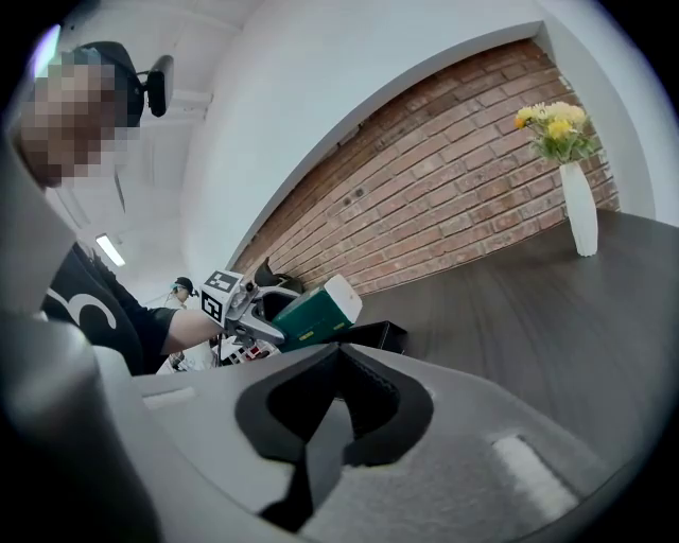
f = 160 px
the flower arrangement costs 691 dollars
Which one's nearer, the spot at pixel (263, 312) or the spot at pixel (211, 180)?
The spot at pixel (263, 312).
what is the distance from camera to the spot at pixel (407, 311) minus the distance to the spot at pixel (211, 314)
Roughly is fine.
~22 cm.
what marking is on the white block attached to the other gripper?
it has black and white square marker patterns, like printed tags.
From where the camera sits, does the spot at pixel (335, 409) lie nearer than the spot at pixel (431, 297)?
Yes.
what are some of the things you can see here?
a green box, a vase of flowers, grippers, a person in a cap
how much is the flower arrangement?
691 dollars
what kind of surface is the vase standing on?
a dark wood-look tabletop
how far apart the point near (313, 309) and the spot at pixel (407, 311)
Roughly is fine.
~35 cm.
